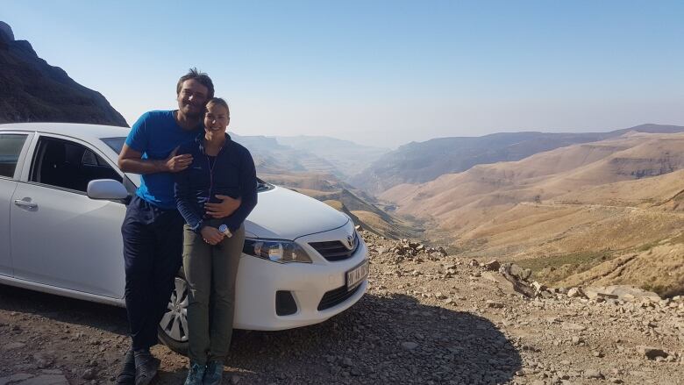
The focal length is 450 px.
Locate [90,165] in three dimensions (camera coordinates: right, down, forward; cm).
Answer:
(-237, -26, 429)

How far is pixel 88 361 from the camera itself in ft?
11.5

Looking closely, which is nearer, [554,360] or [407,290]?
[554,360]

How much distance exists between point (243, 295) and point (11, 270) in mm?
2264

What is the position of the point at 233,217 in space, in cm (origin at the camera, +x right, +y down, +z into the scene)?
(-70, 16, 294)

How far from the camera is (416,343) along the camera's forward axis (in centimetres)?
421

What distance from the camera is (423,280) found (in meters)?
6.46

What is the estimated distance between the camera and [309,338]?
13.2 ft

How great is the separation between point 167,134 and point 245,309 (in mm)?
1353

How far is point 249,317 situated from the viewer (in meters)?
3.33

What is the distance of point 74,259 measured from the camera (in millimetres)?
3691

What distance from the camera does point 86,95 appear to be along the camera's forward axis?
197 ft

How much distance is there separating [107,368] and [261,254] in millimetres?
1478

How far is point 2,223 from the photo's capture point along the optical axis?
391cm

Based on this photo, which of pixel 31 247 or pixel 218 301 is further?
pixel 31 247

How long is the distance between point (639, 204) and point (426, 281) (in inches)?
2398

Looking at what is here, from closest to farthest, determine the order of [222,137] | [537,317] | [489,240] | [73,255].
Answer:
[222,137]
[73,255]
[537,317]
[489,240]

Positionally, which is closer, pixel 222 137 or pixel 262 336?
pixel 222 137

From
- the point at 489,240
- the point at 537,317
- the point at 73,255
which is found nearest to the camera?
the point at 73,255

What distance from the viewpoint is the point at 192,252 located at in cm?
295

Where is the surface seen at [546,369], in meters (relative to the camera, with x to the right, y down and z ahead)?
(1.72, 1.48, 3.81)

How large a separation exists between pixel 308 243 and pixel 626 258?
2419 centimetres

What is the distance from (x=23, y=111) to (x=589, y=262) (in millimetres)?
48840
